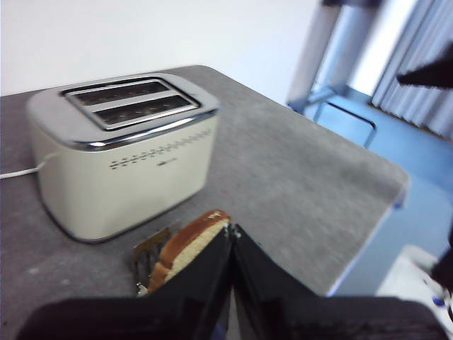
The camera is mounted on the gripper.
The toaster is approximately two hundred forty-eight millimetres in width.
